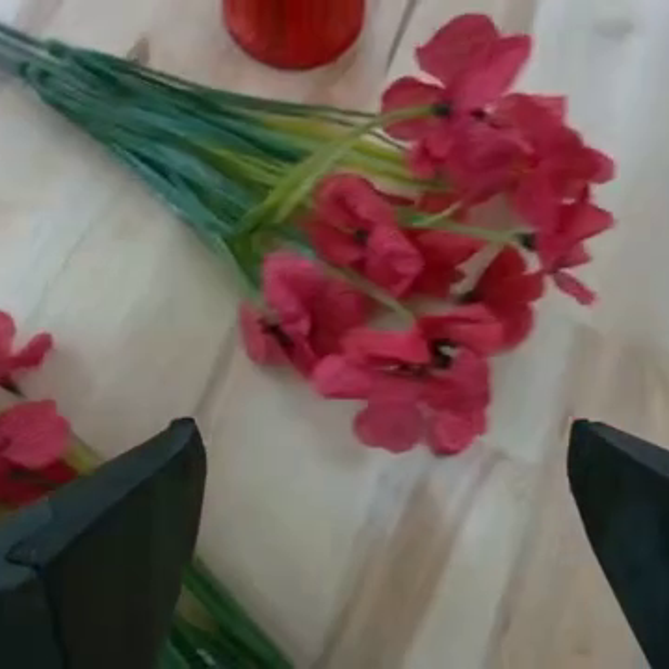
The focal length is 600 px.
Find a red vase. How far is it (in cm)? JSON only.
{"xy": [296, 34], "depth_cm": 19.9}
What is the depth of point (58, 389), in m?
0.177
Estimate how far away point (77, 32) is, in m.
0.213
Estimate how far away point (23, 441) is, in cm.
14.4
